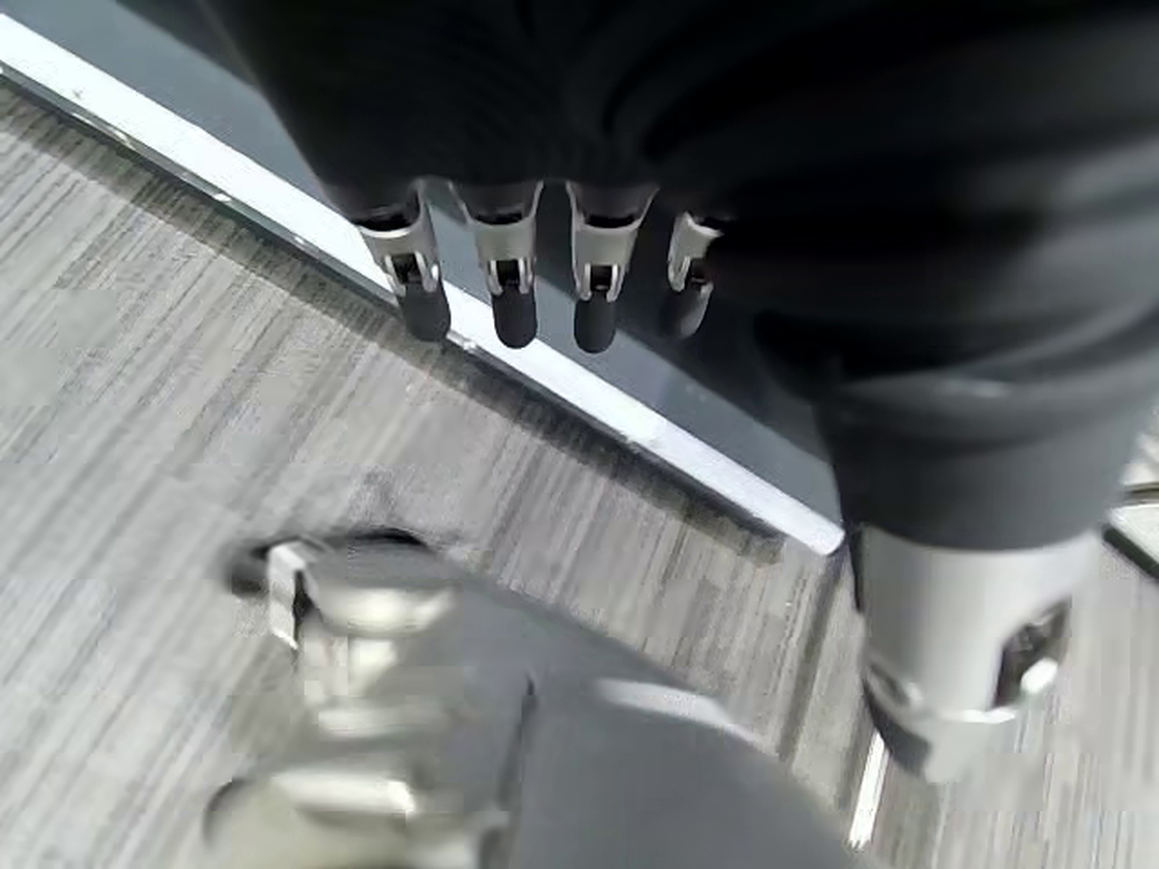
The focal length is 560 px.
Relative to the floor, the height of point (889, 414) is 62.4 cm.
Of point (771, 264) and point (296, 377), point (771, 264) is higher.
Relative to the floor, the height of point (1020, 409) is 63.1 cm.
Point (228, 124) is 14.9 cm above the floor.
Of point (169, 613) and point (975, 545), point (169, 613) is lower.
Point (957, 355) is 63.0 cm above the floor.
